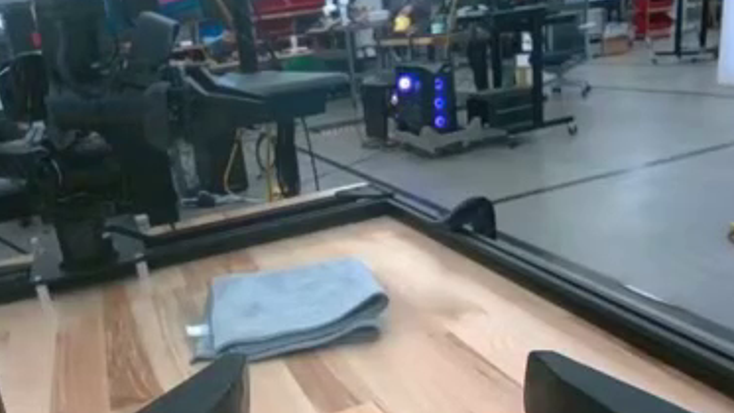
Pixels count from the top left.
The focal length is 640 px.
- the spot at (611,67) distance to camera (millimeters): 6054
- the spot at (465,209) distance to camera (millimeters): 710
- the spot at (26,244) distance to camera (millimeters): 867
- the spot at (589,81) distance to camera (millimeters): 5721
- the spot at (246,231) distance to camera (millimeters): 777
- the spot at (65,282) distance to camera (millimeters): 676
